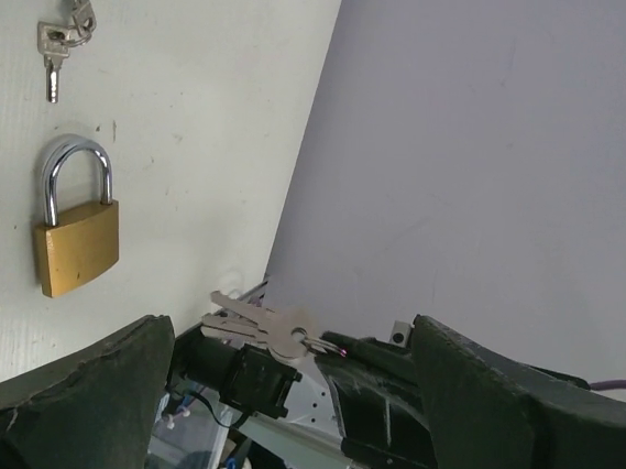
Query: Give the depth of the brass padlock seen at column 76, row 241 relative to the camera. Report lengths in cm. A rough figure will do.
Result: The camera is 28 cm from the brass padlock seen at column 76, row 241.
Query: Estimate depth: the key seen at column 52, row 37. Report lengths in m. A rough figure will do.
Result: 0.23 m, roughly.
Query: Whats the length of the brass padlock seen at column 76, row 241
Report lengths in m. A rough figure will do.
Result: That's around 0.10 m.
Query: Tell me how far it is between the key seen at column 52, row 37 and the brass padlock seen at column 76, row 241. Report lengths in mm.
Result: Around 120 mm, point to point.
